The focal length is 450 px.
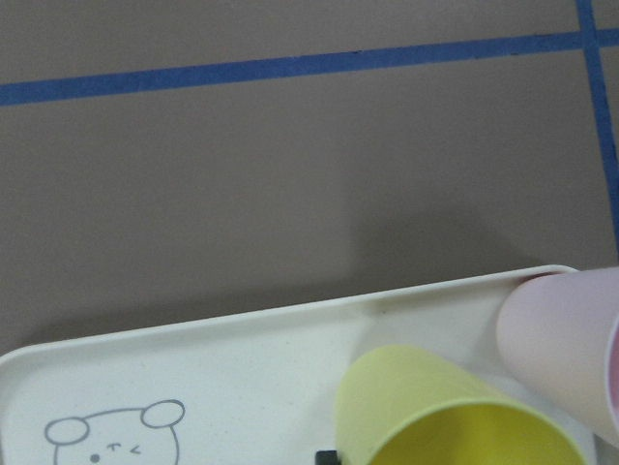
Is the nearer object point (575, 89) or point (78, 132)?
point (78, 132)

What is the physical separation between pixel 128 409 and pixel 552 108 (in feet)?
0.867

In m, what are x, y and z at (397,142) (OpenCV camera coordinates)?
(0.045, -0.047, 0.230)

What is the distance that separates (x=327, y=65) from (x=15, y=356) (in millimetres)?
196

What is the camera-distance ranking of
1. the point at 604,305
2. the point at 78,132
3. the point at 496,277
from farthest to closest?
the point at 496,277 → the point at 78,132 → the point at 604,305

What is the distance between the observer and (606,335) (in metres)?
0.155

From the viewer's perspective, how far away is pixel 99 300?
0.674 feet

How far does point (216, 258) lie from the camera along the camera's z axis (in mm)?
214

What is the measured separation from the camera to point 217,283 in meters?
0.214

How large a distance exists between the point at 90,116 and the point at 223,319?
0.111 meters

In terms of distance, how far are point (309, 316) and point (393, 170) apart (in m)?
0.085

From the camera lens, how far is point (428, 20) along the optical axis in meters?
0.234

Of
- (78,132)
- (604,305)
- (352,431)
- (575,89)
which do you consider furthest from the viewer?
(575,89)

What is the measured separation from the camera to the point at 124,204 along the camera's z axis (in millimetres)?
208

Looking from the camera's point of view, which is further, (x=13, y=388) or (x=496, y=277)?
(x=496, y=277)

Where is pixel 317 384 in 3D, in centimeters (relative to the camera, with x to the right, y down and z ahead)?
(0.4, 7.2, 21.9)

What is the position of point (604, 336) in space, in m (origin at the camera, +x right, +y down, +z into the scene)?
(0.102, 0.035, 0.156)

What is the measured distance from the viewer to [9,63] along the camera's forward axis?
0.201 meters

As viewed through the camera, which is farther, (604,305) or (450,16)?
(450,16)

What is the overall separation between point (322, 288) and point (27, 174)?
145 millimetres

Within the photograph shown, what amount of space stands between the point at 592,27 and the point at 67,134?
282 millimetres

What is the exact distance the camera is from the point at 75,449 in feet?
0.656

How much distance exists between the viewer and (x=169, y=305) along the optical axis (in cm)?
21.0
